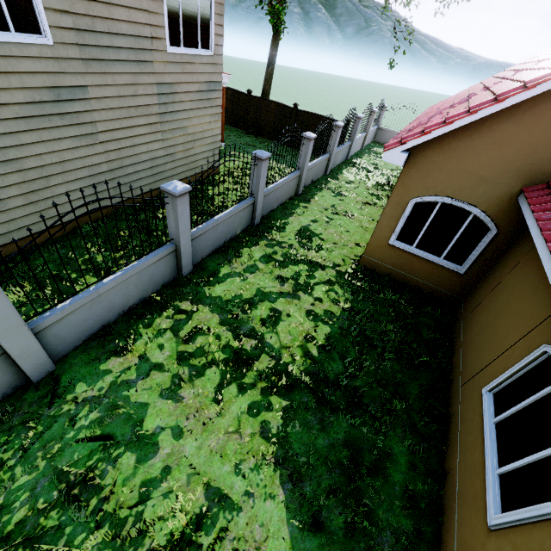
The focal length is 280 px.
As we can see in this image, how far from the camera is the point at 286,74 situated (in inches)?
1887

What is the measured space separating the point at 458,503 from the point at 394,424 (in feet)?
4.26

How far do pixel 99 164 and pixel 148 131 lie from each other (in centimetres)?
183

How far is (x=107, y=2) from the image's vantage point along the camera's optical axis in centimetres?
605

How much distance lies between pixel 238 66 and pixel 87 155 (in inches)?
1941

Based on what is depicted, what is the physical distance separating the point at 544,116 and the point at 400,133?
9.22 feet

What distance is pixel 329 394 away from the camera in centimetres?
527

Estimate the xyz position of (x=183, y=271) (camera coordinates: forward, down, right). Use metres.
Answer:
(6.89, -0.10, -2.29)

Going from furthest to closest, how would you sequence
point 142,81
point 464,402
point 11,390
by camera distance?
point 142,81 → point 464,402 → point 11,390

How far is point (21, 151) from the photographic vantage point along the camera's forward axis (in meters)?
5.92

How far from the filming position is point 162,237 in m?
8.05

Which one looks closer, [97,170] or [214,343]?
[214,343]

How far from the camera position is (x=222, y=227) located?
7.80 meters

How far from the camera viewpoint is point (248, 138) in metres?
16.5

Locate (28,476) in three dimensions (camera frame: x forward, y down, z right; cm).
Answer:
(375, 273, -336)

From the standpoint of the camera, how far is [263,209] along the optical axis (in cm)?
959

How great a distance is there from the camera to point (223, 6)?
8.62 m

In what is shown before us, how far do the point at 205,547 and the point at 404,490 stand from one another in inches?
118

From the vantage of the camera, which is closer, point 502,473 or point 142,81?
point 502,473

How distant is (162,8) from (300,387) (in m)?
9.81

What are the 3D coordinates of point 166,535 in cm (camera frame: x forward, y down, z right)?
(354, 333, -140)

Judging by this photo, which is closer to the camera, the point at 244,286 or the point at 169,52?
the point at 244,286

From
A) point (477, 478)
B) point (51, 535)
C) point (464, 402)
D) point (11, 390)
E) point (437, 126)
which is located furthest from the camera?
point (437, 126)
